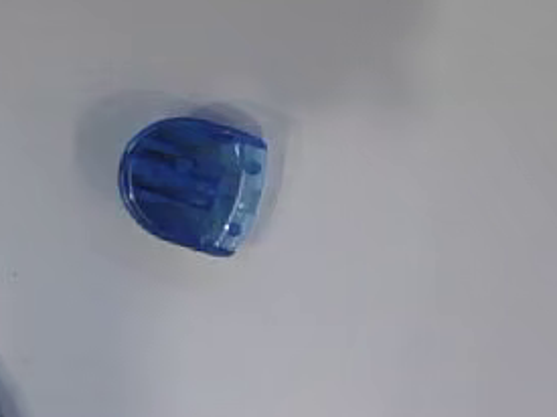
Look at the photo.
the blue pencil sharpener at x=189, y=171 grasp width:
1.6 inches
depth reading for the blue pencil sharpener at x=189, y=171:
11.1 inches
